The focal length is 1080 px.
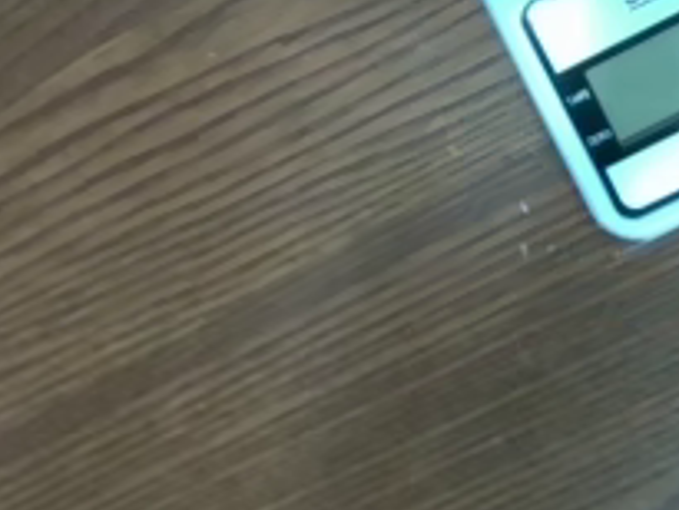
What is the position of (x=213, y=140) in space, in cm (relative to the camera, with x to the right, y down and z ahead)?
(-3.0, -2.9, 29.3)

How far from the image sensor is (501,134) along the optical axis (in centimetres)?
27.1

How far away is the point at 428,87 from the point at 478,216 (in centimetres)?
3.5

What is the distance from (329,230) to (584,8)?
0.291 ft

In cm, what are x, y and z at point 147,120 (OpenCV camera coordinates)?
(-4.6, -3.4, 29.8)

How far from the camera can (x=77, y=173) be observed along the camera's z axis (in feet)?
1.00

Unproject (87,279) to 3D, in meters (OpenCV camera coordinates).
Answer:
(-0.063, 0.007, 0.309)

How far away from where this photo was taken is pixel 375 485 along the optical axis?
294 mm

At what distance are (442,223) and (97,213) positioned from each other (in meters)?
0.09

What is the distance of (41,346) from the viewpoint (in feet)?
1.03

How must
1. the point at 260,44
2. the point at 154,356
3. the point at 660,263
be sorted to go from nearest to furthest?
1. the point at 660,263
2. the point at 260,44
3. the point at 154,356

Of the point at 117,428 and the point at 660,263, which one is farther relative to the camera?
the point at 117,428

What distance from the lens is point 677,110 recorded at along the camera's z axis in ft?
0.79

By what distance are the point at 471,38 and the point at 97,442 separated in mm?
149

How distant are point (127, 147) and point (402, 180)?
7.2 centimetres

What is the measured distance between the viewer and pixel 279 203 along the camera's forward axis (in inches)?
11.43

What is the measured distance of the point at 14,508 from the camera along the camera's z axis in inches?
12.79

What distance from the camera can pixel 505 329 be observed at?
0.910ft

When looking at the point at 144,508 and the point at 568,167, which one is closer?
the point at 568,167

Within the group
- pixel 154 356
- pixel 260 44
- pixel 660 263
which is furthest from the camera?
pixel 154 356

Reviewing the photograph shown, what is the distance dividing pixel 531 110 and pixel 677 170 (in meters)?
0.04

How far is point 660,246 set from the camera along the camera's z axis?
26.2 centimetres

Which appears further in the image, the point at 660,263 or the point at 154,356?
the point at 154,356
